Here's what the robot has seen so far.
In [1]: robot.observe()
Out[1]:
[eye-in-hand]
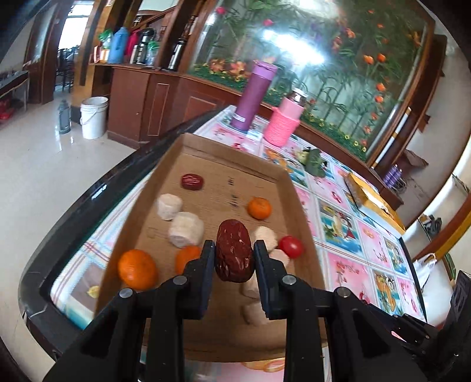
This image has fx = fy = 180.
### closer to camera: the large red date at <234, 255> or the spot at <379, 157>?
Pretty sure it's the large red date at <234, 255>.

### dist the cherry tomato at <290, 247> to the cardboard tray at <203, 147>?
Around 216 millimetres, point to point.

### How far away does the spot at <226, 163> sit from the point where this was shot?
Maybe 324 millimetres.

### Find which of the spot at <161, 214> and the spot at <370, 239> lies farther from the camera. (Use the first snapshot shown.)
The spot at <370, 239>, it's more distant.

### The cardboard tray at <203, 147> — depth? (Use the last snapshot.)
Roughly 305 millimetres from the viewpoint.

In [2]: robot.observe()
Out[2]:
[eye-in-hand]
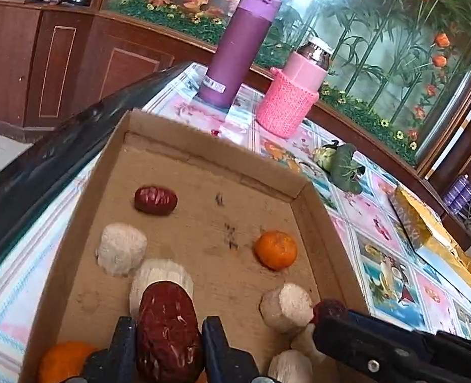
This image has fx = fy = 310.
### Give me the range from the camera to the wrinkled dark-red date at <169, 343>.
About 92 millimetres.

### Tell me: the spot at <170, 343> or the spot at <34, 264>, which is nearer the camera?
The spot at <170, 343>, it seems.

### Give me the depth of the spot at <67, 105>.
About 1364 millimetres from the camera.

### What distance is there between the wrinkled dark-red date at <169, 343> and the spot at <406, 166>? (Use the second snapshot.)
Around 1665 millimetres, point to point.

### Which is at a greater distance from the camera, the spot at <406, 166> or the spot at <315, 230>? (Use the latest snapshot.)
The spot at <406, 166>, I'd say.

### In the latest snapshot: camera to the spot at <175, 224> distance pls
About 227 millimetres.

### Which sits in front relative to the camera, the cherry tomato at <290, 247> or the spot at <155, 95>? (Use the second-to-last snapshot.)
The cherry tomato at <290, 247>, it seems.

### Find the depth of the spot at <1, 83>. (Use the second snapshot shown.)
1121 millimetres.

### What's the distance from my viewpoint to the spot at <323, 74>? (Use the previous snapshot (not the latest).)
Close to 1038 millimetres.

